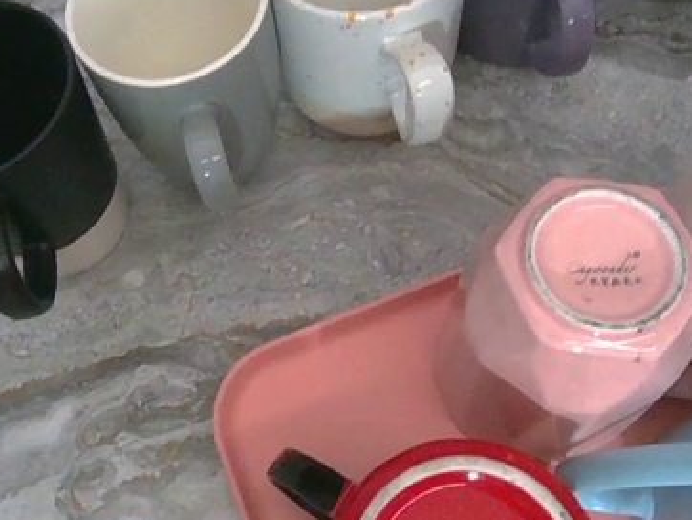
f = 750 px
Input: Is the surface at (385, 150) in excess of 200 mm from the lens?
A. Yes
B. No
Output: A.
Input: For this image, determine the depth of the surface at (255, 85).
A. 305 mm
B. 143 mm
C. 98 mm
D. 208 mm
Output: A.
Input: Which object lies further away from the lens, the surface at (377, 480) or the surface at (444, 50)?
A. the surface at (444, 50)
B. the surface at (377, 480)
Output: A.
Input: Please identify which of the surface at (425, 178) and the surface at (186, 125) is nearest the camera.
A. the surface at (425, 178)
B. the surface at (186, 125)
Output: B.
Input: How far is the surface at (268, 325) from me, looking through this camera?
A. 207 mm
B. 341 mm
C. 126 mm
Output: B.
